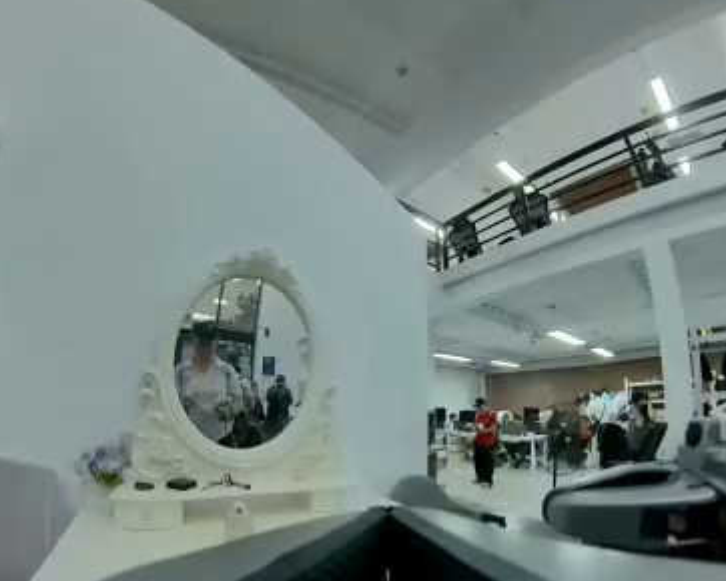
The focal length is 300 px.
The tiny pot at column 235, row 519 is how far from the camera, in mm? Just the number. 534
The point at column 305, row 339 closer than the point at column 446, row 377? Yes.
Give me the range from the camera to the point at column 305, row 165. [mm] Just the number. 1288
